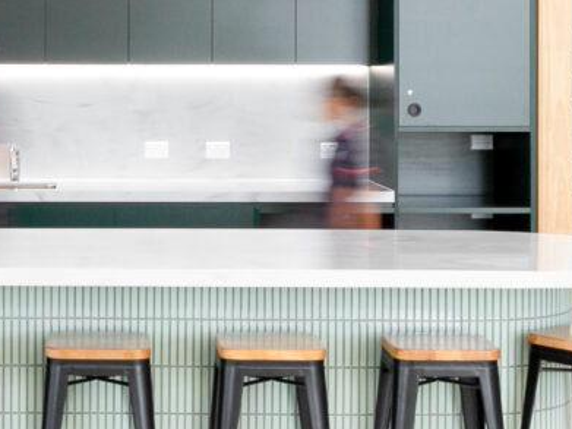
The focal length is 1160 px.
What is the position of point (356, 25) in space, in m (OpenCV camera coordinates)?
(0.35, -0.95, 5.88)

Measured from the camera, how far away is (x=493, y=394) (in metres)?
3.47

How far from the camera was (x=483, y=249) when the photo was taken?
3812 mm

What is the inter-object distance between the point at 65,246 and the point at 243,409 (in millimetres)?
762

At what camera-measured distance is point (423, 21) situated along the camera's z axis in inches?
222

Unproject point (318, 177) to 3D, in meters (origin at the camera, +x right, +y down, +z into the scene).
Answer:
(0.16, -0.19, 6.18)

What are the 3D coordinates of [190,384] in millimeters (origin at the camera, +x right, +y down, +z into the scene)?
(-301, 531, 3701)

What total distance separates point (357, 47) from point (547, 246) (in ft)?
7.35

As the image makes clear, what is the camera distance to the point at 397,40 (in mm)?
5631

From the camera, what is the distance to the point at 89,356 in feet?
10.8

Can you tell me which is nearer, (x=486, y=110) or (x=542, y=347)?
(x=542, y=347)

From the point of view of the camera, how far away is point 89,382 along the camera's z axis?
3.65 metres

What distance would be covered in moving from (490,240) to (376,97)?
6.67ft

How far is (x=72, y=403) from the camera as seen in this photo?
11.9 ft

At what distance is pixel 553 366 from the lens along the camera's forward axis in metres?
3.80

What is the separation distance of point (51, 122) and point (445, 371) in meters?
3.17

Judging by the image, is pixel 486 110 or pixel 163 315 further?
pixel 486 110

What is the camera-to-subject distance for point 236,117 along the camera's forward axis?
6.12m

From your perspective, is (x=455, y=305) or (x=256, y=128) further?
(x=256, y=128)

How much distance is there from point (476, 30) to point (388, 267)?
2594mm

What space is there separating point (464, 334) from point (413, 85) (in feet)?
7.25
